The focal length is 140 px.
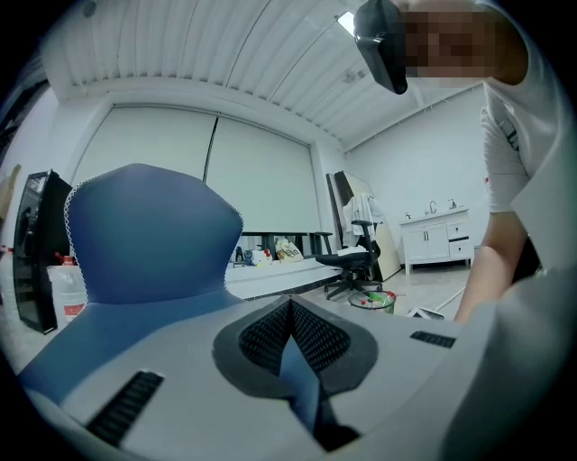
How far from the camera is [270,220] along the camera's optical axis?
176.9 cm

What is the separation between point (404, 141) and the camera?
1.863m

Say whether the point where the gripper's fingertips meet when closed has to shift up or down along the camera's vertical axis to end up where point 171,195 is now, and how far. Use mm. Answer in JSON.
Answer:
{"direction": "up", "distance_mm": 151}

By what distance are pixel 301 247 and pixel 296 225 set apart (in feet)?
1.483

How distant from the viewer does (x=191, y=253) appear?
12.08 inches

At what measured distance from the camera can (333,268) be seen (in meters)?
1.941

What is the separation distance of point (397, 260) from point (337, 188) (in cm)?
169.6

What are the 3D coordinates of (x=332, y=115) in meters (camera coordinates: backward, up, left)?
(-2.082, 2.204, -0.825)

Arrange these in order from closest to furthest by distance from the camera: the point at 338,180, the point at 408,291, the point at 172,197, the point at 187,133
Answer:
the point at 172,197 < the point at 408,291 < the point at 187,133 < the point at 338,180

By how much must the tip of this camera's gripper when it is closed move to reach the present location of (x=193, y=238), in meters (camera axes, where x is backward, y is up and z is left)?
(-0.206, 0.033, 0.260)

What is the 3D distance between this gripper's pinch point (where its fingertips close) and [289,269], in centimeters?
150.2

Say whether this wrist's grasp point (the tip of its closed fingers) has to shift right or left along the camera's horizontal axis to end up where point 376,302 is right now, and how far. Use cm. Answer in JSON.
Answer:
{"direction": "right", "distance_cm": 48.7}

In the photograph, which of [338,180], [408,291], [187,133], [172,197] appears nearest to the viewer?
[172,197]

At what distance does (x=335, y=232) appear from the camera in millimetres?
2092

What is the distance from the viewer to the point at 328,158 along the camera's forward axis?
8.077ft

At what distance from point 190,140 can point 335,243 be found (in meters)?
2.524

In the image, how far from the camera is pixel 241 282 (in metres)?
1.256

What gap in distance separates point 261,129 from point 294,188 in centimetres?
118.7

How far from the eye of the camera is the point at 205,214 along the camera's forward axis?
0.350 m

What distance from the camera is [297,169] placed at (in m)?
2.205

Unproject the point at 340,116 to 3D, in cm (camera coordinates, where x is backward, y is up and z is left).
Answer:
(-208.6, 221.2, -99.1)

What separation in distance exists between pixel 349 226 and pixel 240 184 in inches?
58.19

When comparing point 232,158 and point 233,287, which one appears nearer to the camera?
point 233,287

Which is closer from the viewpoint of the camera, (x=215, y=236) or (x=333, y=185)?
(x=215, y=236)

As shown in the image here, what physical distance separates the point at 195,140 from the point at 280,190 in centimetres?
137.1

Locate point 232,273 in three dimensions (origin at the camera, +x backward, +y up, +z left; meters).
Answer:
(-1.251, -0.423, 0.560)

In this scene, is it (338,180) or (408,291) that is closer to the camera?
(408,291)
